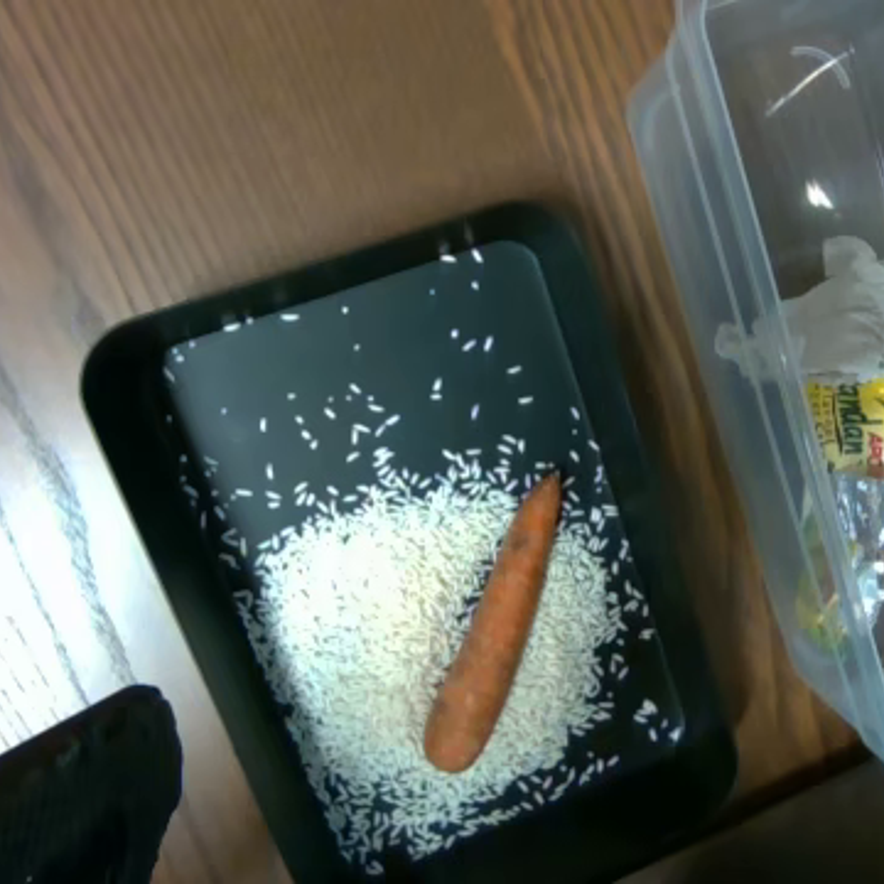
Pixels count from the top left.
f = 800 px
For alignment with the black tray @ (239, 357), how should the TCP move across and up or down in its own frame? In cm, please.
It's 12.4 centimeters to the left and 3.7 centimeters down.
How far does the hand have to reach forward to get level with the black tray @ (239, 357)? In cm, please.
That'd be 23.1 centimeters.
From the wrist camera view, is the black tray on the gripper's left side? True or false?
true
